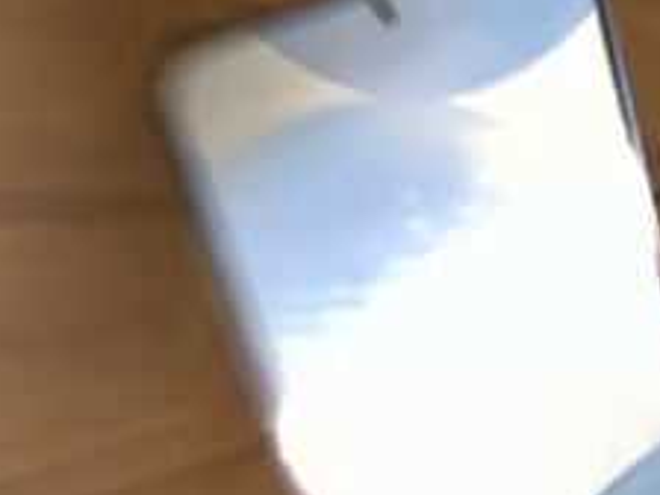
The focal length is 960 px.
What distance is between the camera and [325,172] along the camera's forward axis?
14.6 cm

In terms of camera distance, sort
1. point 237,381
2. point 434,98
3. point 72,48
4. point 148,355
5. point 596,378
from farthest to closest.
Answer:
point 237,381 > point 148,355 > point 72,48 > point 596,378 > point 434,98

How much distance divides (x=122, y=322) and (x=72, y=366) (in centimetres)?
1.9

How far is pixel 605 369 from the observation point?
173mm

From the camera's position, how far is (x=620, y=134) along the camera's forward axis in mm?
163

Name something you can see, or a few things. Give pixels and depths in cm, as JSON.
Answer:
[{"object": "phone", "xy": [428, 248], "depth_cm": 15.5}]

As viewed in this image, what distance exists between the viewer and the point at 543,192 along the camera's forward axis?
160 mm

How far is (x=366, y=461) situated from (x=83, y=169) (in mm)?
119

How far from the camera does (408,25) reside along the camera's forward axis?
5.68 inches

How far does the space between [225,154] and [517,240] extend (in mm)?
52

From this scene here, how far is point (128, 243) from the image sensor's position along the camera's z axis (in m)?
0.266

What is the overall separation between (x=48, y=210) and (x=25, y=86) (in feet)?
0.125

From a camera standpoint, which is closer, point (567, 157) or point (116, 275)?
point (567, 157)

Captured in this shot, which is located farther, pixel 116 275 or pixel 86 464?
pixel 86 464

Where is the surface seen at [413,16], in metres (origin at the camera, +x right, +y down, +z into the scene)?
(0.013, -0.036, 0.144)

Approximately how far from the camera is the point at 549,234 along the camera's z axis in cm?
16.2

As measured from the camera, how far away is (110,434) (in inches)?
12.37

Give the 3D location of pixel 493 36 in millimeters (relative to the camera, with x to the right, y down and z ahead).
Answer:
(26, -34, 149)
